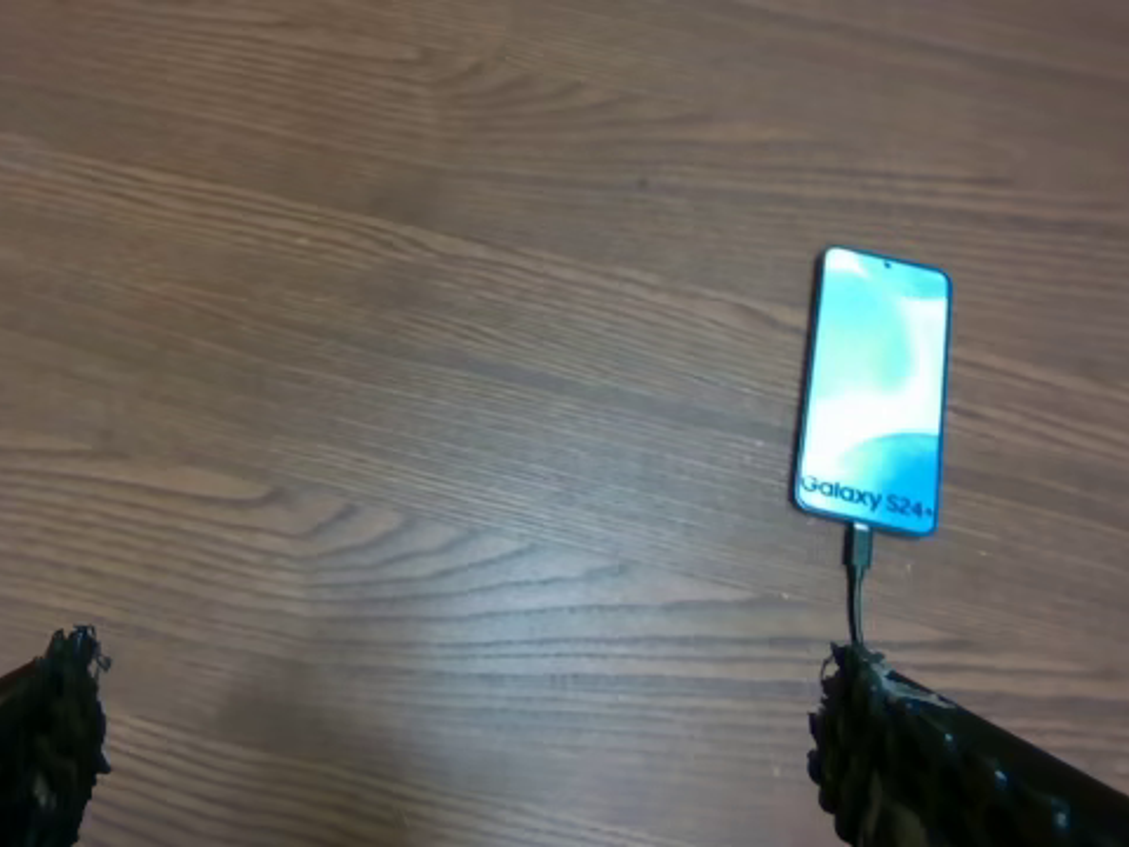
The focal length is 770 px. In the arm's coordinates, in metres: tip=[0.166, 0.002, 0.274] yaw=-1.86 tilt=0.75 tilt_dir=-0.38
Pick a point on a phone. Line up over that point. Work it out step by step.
Phone: at (869, 474)
Spot straight below the gripper: (417, 666)
Gap right in the image ~ 0.235 m
Gap up in the image ~ 0.098 m
Image right, in the arm's axes = (cos(yaw), sin(yaw)) = (cos(-1.86), sin(-1.86)) = (-0.285, -0.958)
Image up, in the arm's axes = (-sin(yaw), cos(yaw)) = (0.958, -0.285)
Move = gap right * image right + gap up * image up = 0.235 * (-0.285, -0.958) + 0.098 * (0.958, -0.285) = (0.027, -0.253) m
New position = tip + move = (0.166, 0.002) + (0.027, -0.253) = (0.193, -0.251) m
Length of the move = sqrt(0.027**2 + (-0.253)**2) = 0.254 m
Already lined up (within 0.02 m)? 0.254 >= 0.02, so no
